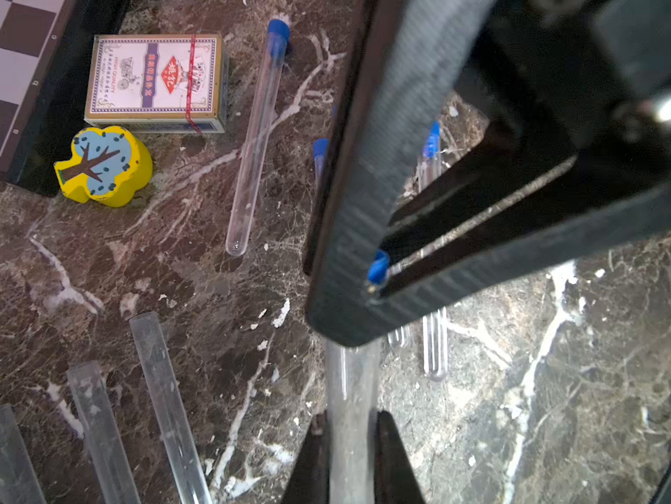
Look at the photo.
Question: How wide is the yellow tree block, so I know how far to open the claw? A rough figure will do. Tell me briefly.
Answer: roughly 6 centimetres

